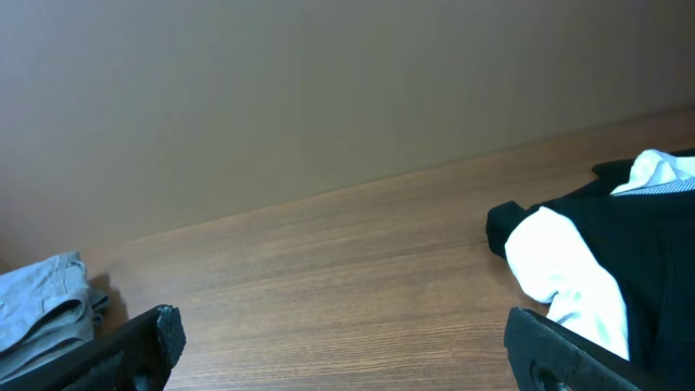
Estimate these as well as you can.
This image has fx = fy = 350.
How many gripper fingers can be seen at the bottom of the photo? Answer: There are two gripper fingers.
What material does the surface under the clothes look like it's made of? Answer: Wood
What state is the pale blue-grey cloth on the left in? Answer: Folded
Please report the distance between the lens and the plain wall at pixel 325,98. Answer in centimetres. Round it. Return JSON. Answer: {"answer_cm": 57}
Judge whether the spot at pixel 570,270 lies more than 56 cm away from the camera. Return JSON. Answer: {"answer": false}
